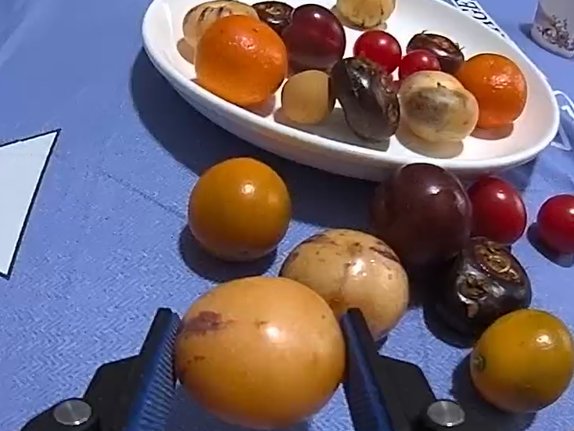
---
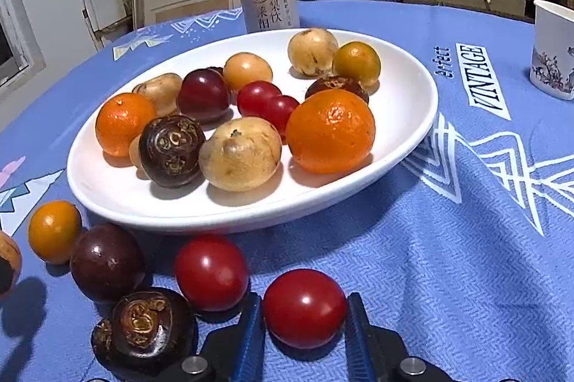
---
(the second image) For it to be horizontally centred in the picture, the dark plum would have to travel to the right.
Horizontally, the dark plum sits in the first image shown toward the right.
